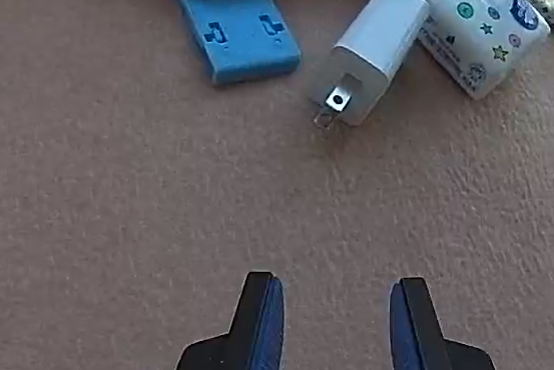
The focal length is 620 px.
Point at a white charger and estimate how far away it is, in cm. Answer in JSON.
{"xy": [346, 85], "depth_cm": 22.0}
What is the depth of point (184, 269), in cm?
19.0
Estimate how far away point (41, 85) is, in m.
0.200
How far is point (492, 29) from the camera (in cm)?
25.6
